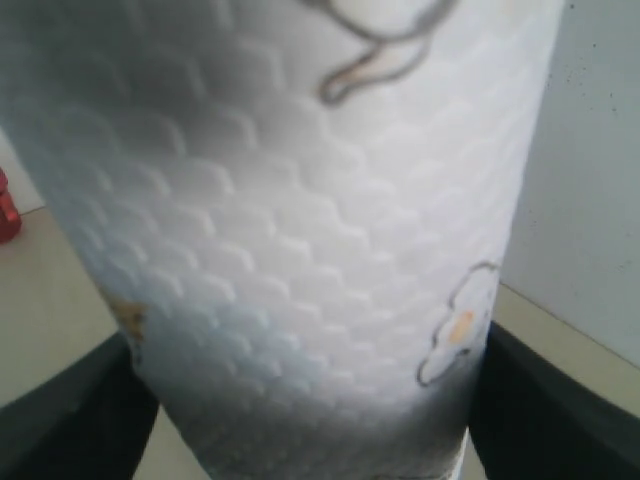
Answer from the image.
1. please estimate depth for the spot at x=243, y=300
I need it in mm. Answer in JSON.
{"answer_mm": 64}
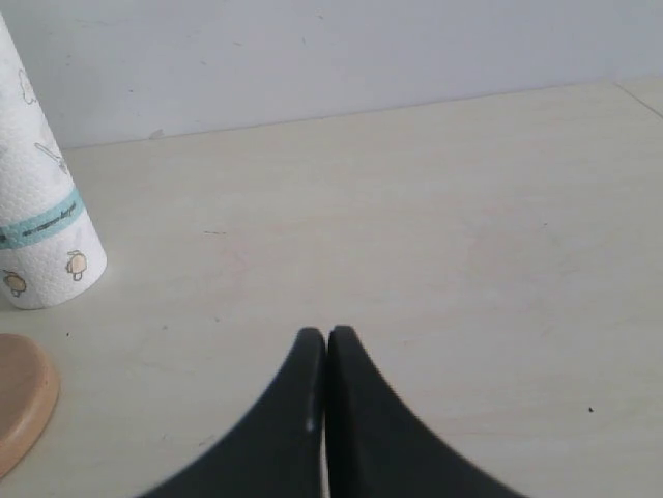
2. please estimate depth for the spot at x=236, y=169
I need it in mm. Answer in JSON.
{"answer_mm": 578}
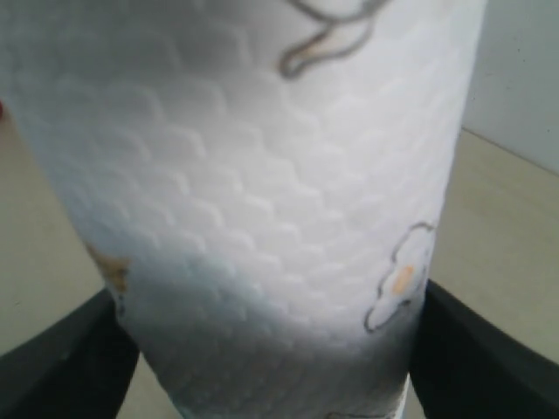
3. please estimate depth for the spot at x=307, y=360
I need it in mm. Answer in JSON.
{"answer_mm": 76}
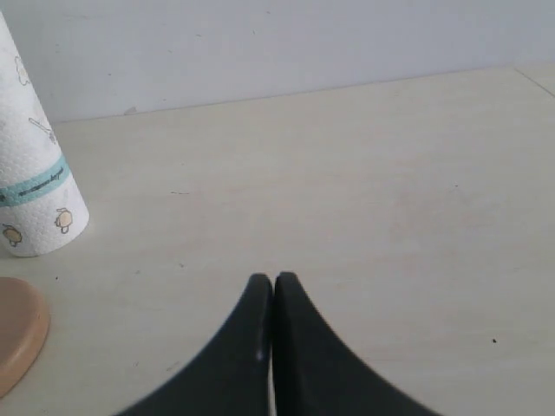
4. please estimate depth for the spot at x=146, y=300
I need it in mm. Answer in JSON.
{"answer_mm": 352}
